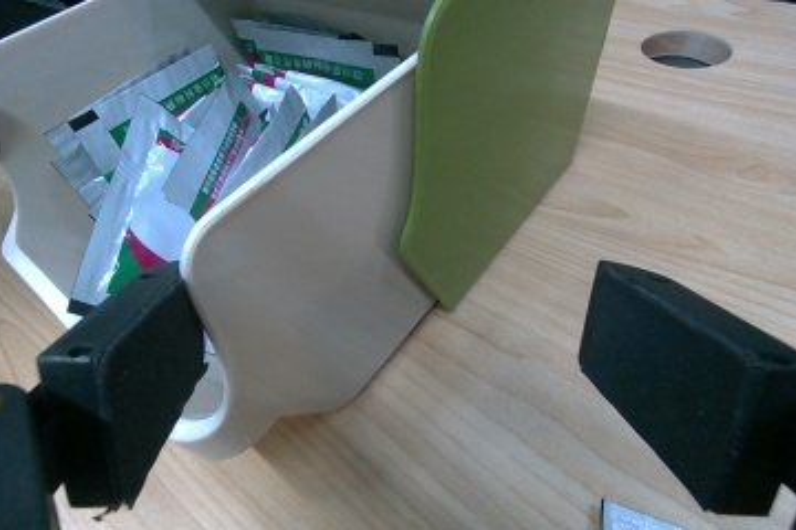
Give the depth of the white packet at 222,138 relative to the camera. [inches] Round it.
7 in
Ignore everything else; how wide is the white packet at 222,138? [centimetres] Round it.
2 cm
